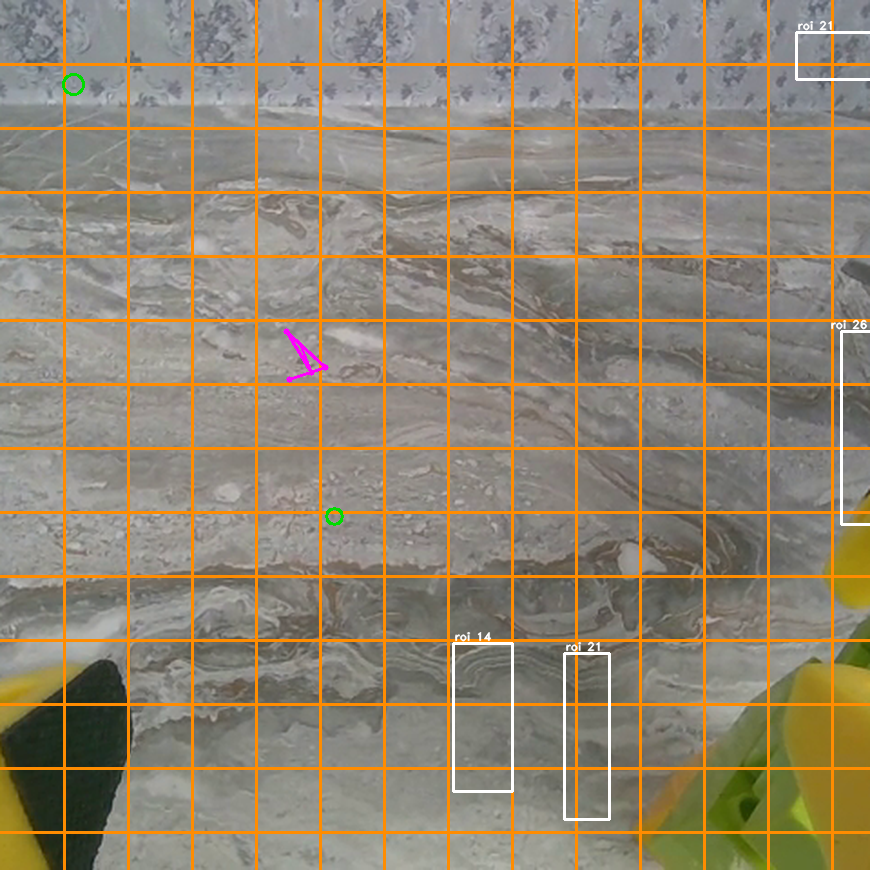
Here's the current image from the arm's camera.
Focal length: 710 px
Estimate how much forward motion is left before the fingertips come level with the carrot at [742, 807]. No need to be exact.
4 cm.

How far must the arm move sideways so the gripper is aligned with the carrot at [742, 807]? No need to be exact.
Right by 6 cm.

